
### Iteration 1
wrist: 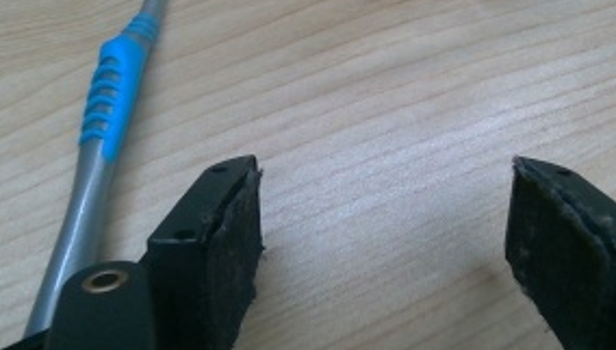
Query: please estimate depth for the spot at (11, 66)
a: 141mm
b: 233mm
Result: a
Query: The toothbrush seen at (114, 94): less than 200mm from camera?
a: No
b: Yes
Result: b
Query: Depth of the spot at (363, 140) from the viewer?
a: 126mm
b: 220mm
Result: a

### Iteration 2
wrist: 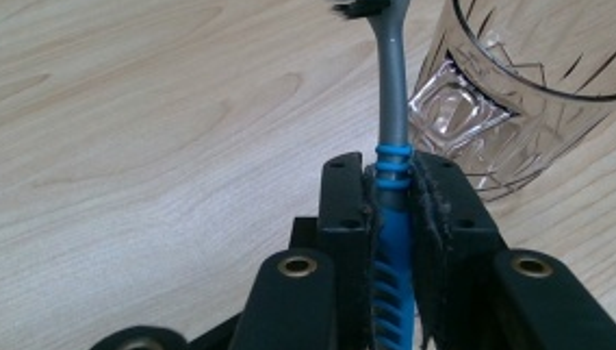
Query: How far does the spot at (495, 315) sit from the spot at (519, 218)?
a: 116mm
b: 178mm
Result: b
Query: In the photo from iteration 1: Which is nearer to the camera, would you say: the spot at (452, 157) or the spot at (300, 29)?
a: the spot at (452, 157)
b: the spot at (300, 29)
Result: a

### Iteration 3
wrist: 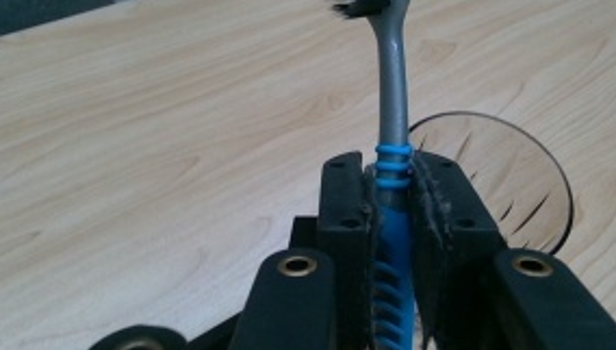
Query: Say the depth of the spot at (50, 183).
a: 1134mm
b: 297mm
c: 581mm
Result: b
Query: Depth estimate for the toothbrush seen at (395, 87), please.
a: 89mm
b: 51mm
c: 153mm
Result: a
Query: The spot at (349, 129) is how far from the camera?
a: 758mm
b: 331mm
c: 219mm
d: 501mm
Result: b
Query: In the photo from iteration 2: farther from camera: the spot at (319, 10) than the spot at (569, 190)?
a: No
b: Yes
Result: b

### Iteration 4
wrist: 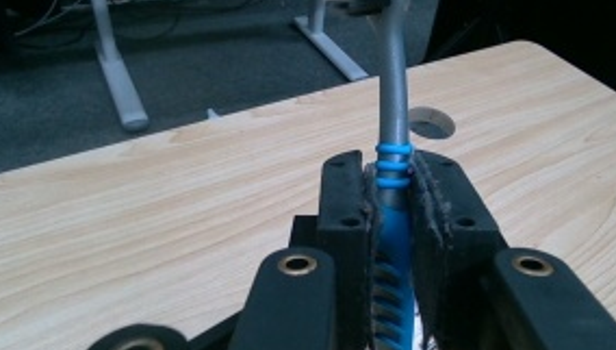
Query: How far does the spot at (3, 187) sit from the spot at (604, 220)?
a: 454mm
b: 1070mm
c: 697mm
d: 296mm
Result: a

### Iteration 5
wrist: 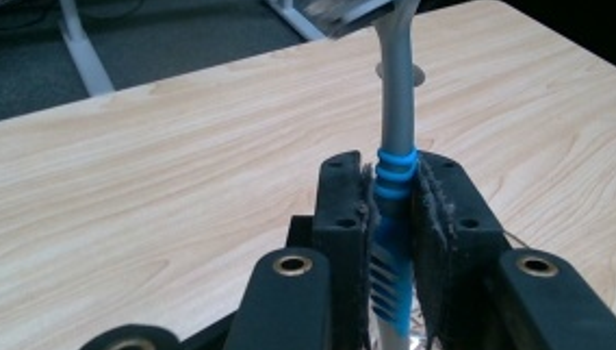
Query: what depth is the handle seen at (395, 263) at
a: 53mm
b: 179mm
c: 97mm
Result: c
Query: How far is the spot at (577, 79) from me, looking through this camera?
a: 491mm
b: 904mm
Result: a
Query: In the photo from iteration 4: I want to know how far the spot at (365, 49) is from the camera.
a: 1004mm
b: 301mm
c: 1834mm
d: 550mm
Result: c
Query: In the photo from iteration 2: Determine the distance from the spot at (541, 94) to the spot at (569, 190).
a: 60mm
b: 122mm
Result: b
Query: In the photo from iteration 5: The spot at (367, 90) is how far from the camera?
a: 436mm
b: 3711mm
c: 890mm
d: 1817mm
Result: a
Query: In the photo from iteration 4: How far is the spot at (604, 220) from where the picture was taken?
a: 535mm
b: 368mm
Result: b
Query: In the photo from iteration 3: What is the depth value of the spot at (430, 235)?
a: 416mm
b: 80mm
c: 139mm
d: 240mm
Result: b
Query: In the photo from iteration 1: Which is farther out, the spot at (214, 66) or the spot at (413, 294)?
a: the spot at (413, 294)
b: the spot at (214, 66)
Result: b
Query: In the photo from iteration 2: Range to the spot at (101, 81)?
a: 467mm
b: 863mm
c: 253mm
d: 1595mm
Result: c
